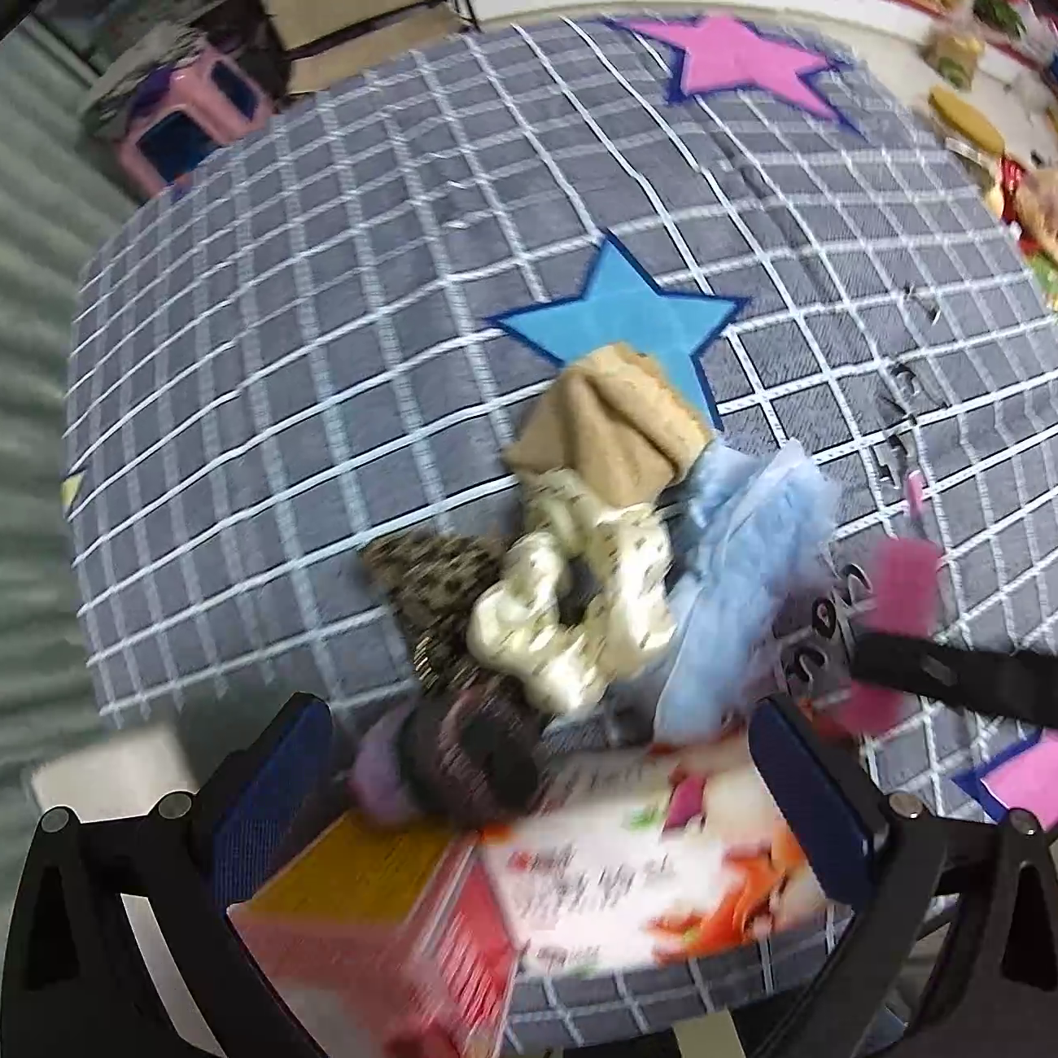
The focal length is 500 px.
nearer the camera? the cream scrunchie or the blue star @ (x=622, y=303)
the cream scrunchie
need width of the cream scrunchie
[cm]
about 6.6 cm
